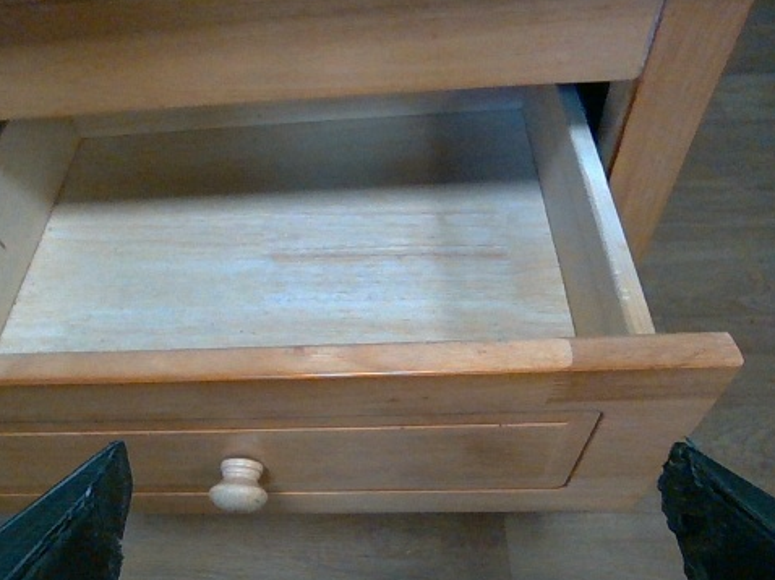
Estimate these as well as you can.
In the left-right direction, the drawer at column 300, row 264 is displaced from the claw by 2.7 cm left.
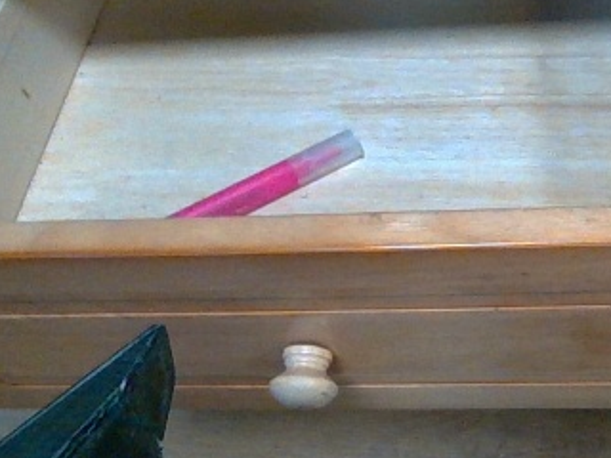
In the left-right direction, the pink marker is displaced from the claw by 7.5 cm left.
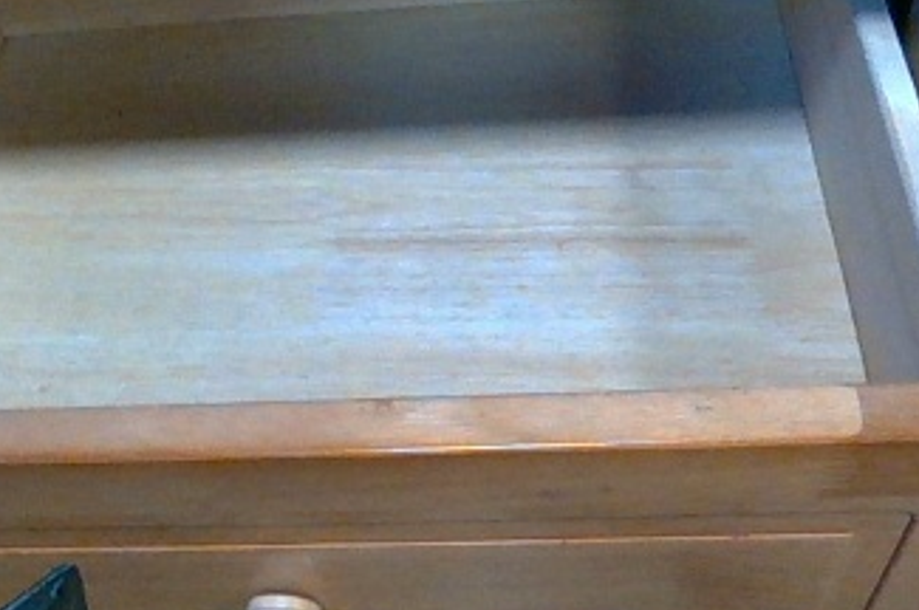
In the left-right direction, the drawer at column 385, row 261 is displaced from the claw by 2.7 cm left.
